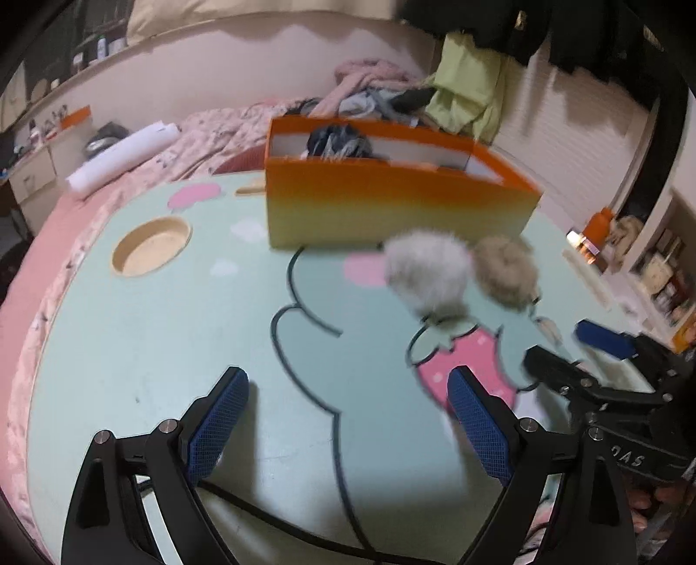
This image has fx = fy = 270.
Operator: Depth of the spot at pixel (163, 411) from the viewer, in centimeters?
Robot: 9.9 centimeters
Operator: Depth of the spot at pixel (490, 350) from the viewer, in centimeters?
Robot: 14.9 centimeters
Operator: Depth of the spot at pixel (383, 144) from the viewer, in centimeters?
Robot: 25.4 centimeters
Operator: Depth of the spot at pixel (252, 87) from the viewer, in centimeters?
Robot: 93.5 centimeters
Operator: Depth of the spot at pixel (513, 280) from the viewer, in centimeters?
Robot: 16.1 centimeters
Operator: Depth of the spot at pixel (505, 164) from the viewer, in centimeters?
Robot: 22.9 centimeters
